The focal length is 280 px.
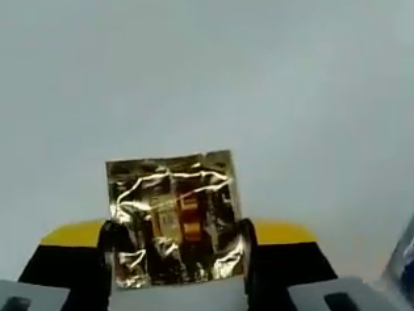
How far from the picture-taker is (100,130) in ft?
0.480

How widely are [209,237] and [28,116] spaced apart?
4.98 inches

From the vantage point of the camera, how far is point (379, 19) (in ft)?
0.731

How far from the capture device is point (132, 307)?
113mm

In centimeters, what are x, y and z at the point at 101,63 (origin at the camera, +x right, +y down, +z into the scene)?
(-6.8, -5.9, 16.5)

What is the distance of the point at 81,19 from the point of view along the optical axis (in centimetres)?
18.1

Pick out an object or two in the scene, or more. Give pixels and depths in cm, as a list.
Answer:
- gold foil sachet [174,221]: 13.2 cm
- white table [154,16]: 18.7 cm

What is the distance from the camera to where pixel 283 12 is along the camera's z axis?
20.4 centimetres

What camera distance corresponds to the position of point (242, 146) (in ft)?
0.498

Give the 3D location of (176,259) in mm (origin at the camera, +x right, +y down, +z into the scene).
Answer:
(-13, 49, 125)

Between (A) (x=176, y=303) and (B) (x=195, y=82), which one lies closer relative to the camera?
(A) (x=176, y=303)

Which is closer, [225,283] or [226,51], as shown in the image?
[225,283]

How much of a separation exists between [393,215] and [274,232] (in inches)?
3.93

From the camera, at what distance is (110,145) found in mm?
144

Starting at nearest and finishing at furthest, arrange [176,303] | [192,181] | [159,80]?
[176,303]
[192,181]
[159,80]

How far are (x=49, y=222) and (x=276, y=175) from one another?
12.0 cm

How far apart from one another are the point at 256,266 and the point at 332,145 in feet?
0.341

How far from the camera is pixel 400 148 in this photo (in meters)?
0.161
